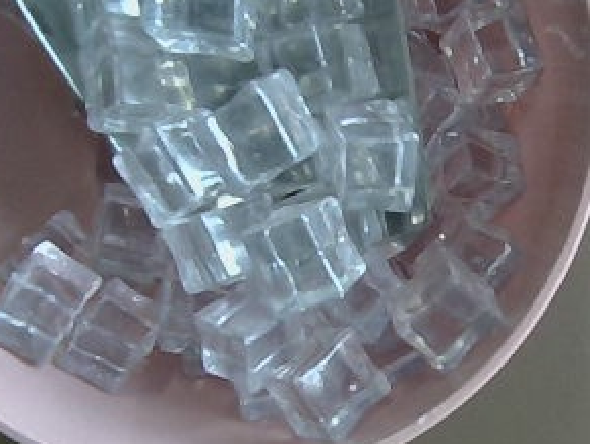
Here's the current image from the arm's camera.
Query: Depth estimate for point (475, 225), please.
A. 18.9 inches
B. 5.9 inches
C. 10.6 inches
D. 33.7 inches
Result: C
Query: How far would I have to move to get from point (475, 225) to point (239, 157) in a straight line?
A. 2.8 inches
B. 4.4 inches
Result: A
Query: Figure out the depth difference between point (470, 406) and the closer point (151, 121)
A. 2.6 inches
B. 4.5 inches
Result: A
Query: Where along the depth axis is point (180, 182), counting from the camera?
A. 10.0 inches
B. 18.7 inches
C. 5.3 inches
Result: A
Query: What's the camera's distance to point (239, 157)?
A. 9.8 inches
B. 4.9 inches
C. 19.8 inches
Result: A
